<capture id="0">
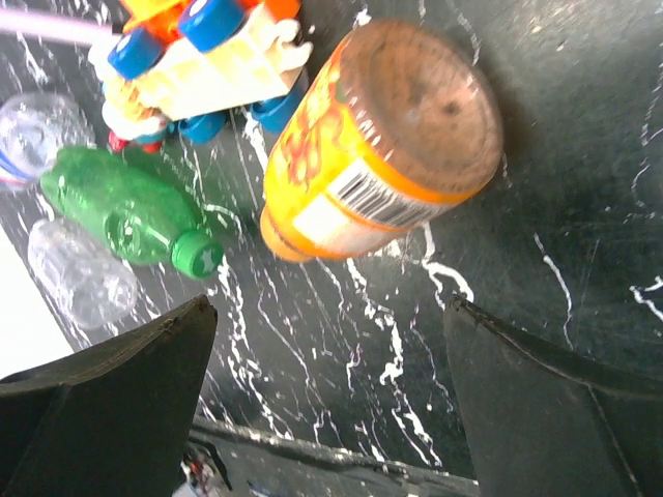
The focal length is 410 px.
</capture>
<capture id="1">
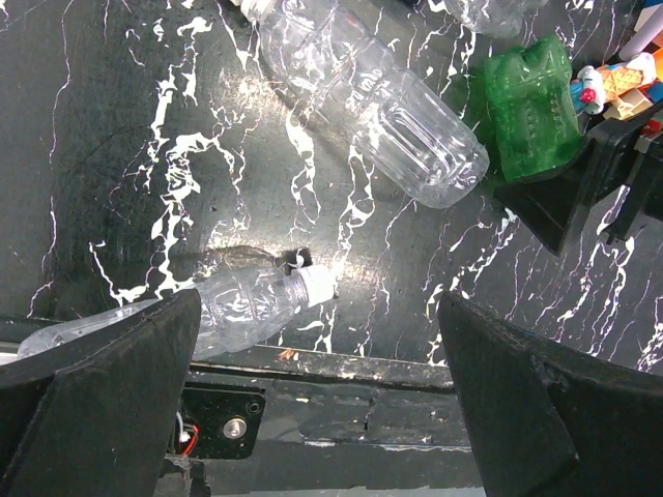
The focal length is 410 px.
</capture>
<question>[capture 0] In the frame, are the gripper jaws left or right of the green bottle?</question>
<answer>right</answer>
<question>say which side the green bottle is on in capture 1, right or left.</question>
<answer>right</answer>
